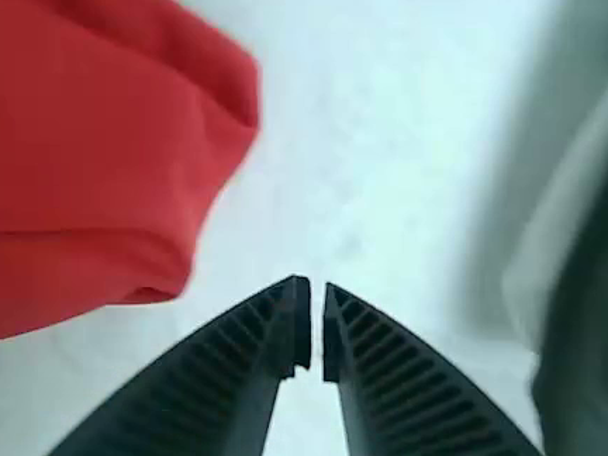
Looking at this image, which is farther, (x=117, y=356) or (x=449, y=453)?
(x=117, y=356)

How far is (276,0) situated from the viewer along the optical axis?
0.183m

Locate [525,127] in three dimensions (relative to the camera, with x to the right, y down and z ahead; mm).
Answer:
(68, -31, 189)

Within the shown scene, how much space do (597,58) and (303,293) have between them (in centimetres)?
12.0

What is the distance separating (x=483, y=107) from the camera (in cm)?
18.8

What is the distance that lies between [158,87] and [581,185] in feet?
0.397

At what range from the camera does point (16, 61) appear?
0.174 metres

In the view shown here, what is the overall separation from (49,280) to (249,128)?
0.071 meters

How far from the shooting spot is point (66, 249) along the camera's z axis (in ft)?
0.599

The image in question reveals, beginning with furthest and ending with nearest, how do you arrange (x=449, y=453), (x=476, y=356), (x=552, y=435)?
(x=476, y=356)
(x=552, y=435)
(x=449, y=453)

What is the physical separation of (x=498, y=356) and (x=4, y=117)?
0.534 ft

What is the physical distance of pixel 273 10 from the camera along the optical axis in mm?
184

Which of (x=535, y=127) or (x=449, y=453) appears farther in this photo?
(x=535, y=127)

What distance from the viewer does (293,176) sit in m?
0.195

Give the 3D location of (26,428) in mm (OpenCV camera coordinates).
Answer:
(-89, 64, 214)

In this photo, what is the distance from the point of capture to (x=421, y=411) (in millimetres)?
95

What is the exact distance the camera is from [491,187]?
0.636 feet

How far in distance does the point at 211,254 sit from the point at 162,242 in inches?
0.73

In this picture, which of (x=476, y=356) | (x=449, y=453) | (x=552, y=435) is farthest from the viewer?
(x=476, y=356)

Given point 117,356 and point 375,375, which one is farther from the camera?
point 117,356

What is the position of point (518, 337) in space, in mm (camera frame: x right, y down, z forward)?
(70, 36, 204)

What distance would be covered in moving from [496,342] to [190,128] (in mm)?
117

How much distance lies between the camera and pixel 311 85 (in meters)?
0.188
